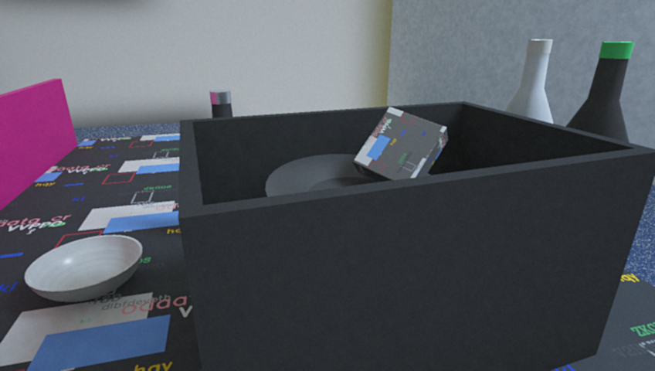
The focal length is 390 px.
So how far away from us is the box at pixel (401,148) in this picture? Answer in a sentence.

The distance from the camera to the box at pixel (401,148) is 0.410 m.

In this picture, how far from the camera is pixel (107,308)? Answer in a sentence.

Seen from the camera, pixel (107,308) lies at a depth of 0.475 m.

Please tell me the depth of pixel (464,361) as seen from the camera. Answer in a sentence.

From the lens, pixel (464,361) is about 0.336 m away.

What's the z-distance of the bowl at pixel (84,268) from the camera? Answer in a sentence.

The z-distance from the camera to the bowl at pixel (84,268) is 0.542 m.

Tell which is farther away: pixel (229,198) or pixel (583,231). Answer in a sentence.

Looking at pixel (229,198) and pixel (583,231), the one further back is pixel (229,198).

Please report the distance between the lens and pixel (129,187). Answer in a sentence.

Looking through the camera, pixel (129,187) is about 0.839 m away.

Pixel (450,260) — depth? Answer in a sentence.

The camera depth at pixel (450,260) is 0.288 m.

Pixel (210,163): more than 0.2 m from the lens or not?

yes

